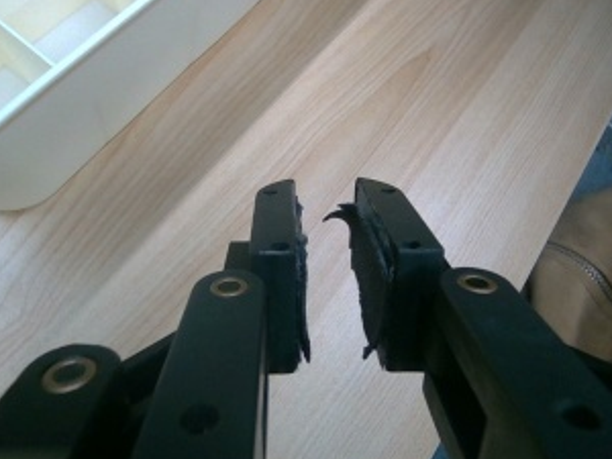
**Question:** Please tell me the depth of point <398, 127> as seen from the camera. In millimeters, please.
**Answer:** 249

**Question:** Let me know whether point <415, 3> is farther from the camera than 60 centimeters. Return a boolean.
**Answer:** False

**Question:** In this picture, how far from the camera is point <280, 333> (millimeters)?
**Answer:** 86

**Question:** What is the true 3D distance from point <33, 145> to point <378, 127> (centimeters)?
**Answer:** 16.8

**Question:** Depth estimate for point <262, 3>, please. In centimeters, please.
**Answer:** 24.6

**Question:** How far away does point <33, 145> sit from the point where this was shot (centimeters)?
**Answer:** 14.6

